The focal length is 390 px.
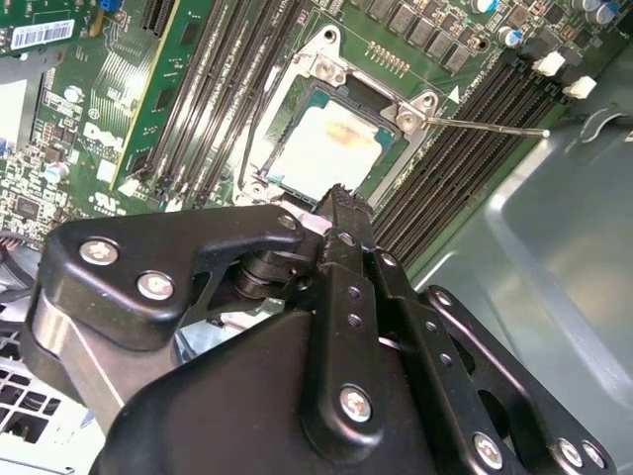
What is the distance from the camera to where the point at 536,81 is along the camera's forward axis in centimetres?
17.8

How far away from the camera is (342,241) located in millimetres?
121

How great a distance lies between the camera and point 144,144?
0.590ft

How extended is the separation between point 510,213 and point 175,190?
176 millimetres

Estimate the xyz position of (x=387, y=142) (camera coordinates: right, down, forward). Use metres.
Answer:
(0.036, -0.046, 0.195)

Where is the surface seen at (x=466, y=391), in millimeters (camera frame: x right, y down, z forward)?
(30, 31, 77)

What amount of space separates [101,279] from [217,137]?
144 mm

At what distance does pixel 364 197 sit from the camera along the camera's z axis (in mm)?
216

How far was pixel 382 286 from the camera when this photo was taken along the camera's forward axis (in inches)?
4.40

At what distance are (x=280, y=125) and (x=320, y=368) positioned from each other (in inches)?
5.91

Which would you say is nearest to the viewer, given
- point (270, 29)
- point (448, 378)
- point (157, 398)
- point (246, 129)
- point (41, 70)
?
point (157, 398)

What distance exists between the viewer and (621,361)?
0.420 feet

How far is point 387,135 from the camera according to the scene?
19.3cm

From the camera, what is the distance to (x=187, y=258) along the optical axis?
0.263 ft

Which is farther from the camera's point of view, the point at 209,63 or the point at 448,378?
the point at 209,63

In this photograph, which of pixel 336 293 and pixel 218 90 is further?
pixel 218 90

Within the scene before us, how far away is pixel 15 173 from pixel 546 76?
270mm

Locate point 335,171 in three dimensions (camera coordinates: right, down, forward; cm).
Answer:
(1.1, -3.3, 20.0)

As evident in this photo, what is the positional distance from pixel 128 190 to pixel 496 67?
0.603 feet

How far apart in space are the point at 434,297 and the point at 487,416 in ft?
0.156

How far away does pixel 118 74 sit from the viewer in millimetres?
181

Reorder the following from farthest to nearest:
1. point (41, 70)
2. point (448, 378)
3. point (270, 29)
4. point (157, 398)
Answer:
point (270, 29) → point (41, 70) → point (448, 378) → point (157, 398)

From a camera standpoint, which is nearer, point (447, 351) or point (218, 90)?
point (447, 351)
